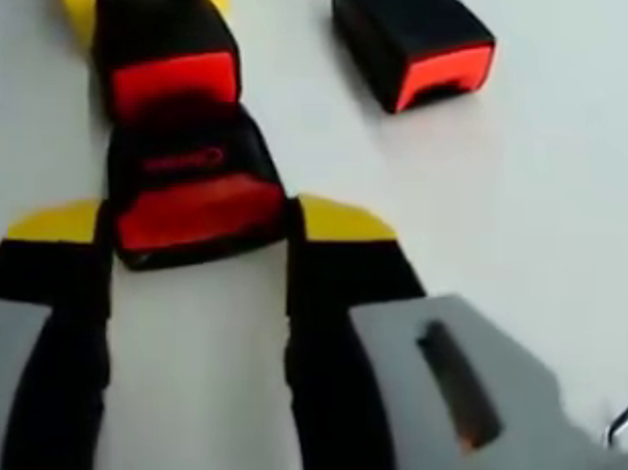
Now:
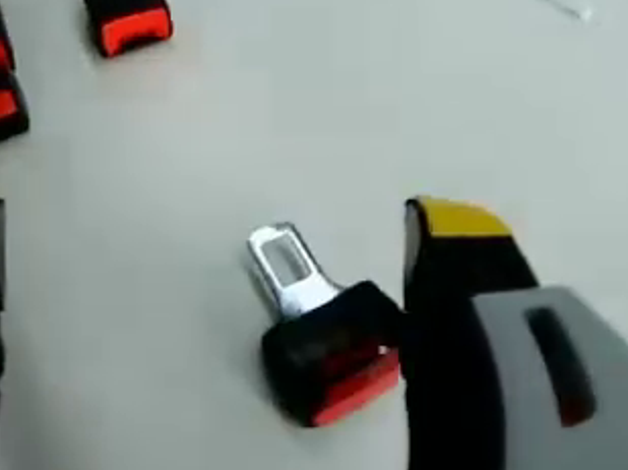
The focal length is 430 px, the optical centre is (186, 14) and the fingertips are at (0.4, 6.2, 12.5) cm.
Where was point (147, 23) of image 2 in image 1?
[463, 66]
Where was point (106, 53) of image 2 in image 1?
[394, 105]
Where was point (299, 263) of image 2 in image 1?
out of view
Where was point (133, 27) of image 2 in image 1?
[446, 70]
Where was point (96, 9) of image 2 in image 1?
[393, 33]
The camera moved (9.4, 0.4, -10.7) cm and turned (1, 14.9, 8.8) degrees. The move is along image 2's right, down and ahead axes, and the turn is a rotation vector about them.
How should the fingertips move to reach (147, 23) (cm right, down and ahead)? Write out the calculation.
In image 1: (463, 66)
Lens distortion: too large to triangulate
Estimated depth ≈ 26.8 cm
Right of the camera = (x - centre x) × depth / focal length = (147 - 186) × 26.8 / 430 = -2.4 cm
Down from the camera = (y - centre y) × depth / focal length = (23 - 14) × 26.8 / 430 = 0.6 cm
From the fingertips = (right, down, depth) - fingertips = (-2.4, 0.6, 26.8) - (0.4, 6.2, 12.5) = (-2.8, -5.6, 14.3) cm
Between the fingers? no
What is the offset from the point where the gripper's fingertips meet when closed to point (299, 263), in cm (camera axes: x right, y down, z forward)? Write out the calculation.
In image 1: out of view, so can't triangulate
Estimated depth ≈ 15.1 cm
Right of the camera ≈ 4.7 cm
Down from the camera ≈ 10.2 cm
From the fingertips = (right, down, depth) - fingertips = (4.7, 10.2, 15.1) - (0.4, 6.2, 12.5) = (4.3, 4.0, 2.6) cm
Between the fingers? no
